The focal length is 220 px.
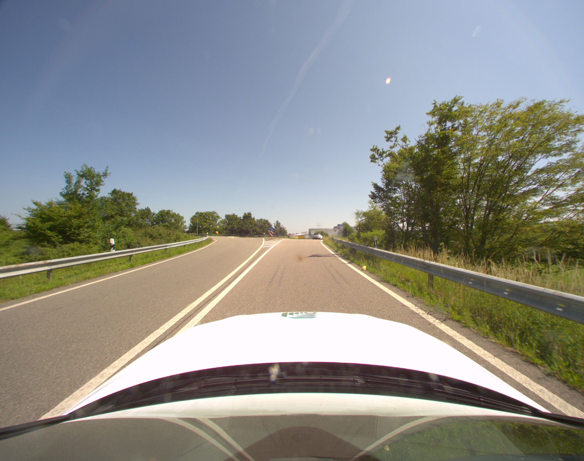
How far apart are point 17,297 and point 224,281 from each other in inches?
186

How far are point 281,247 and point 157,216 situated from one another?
6769cm

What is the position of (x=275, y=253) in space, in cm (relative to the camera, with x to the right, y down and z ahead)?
(-135, 156, 1420)

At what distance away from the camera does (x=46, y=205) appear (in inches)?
468

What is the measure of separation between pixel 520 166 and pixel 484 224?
152 inches

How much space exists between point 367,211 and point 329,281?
28.8 metres

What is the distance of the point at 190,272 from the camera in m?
8.11

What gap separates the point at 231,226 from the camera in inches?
2858

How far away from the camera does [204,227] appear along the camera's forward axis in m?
71.4

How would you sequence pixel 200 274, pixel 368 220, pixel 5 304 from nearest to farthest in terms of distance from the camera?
pixel 5 304, pixel 200 274, pixel 368 220

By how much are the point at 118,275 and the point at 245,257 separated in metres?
5.79

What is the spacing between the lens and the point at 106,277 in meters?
7.66

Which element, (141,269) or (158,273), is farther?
(141,269)

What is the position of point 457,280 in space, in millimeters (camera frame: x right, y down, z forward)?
(3162, 991, 4282)

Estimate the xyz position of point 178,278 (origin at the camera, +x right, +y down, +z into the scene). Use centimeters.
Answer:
(-394, 162, 733)

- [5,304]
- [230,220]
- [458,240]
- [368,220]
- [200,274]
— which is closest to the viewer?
[5,304]

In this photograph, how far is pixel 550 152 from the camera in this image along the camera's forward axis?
373 inches

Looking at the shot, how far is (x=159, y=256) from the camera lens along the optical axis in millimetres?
12445

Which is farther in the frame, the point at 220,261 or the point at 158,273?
the point at 220,261

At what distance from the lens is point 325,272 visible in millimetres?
7744

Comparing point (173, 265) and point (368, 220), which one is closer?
point (173, 265)

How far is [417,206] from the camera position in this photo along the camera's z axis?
12.4 meters

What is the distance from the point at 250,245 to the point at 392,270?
17.3m
